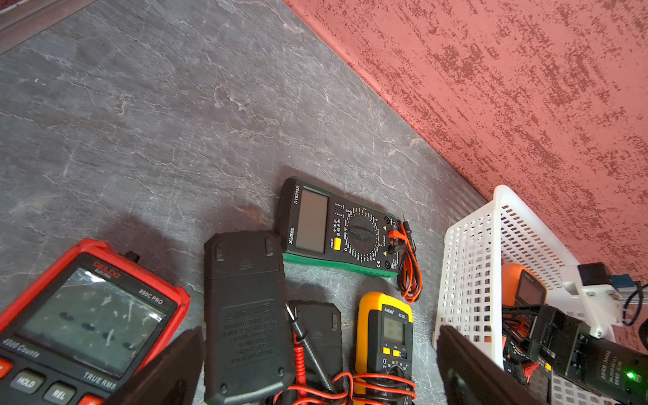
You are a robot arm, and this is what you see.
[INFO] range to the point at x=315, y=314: 9.1 inches
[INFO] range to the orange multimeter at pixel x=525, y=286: 14.7 inches
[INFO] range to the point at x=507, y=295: 14.8 inches
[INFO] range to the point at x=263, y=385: 6.7 inches
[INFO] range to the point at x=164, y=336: 6.1 inches
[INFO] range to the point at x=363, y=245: 11.5 inches
